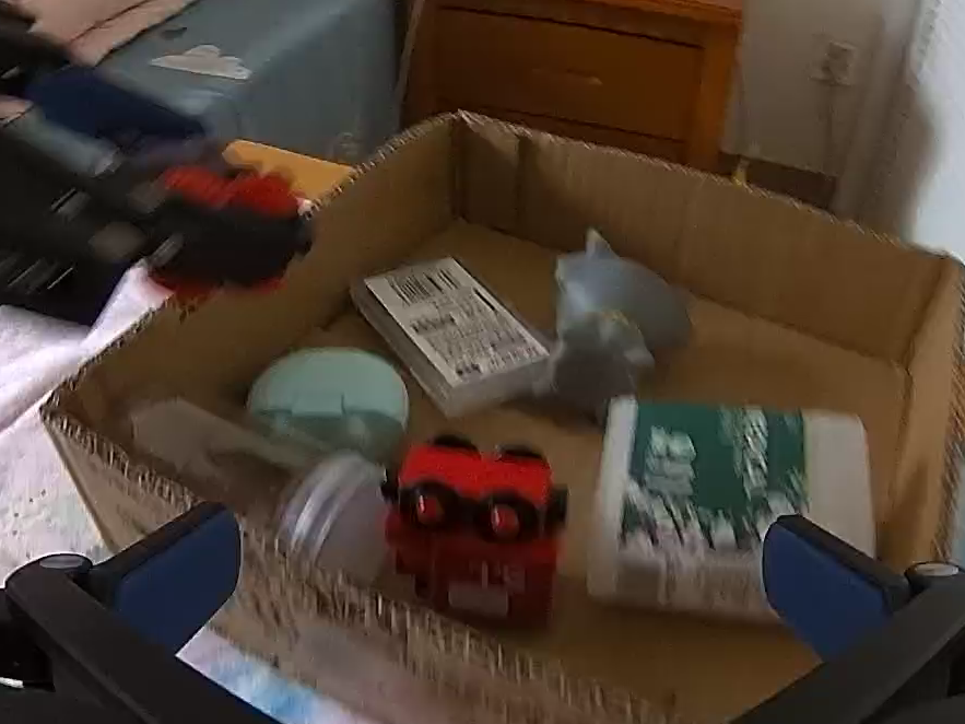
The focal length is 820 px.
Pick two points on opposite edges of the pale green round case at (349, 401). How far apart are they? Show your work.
Real size ≈ 5.9 cm
Endpoints: (255, 380), (409, 415)
Apparent size = √((409 - 255)² + (415 - 380)²) = 158 px
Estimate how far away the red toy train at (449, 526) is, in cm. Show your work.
Real size ≈ 5.0 cm
Endpoints: (386, 517), (560, 544)
Apparent size = √((560 - 386)² + (544 - 517)²) = 176 px
Depth = focal length · real size / apparent size = 820 · 5.0 / 176 = 23.3 cm
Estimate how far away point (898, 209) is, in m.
1.250
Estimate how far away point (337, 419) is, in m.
0.276
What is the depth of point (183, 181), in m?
0.178
